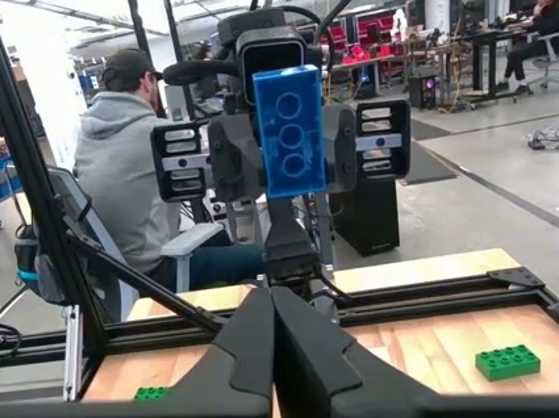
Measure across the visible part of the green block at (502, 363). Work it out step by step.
Physical size ≈ 7.1 cm
Edge pixels: (478, 368), (537, 357)
Size in pixels = √((537 - 478)² + (368 - 357)²) = 60 px
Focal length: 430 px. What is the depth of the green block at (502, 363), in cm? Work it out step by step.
Depth = focal length · physical size / size in pixels = 430 · 7.1 / 60 = 50.9 cm
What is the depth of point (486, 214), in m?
2.765
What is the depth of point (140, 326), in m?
0.774
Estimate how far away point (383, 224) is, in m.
2.511
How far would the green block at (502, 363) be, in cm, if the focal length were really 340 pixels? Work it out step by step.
Depth = focal length · physical size / size in pixels = 340 · 7.1 / 60 = 40.2 cm
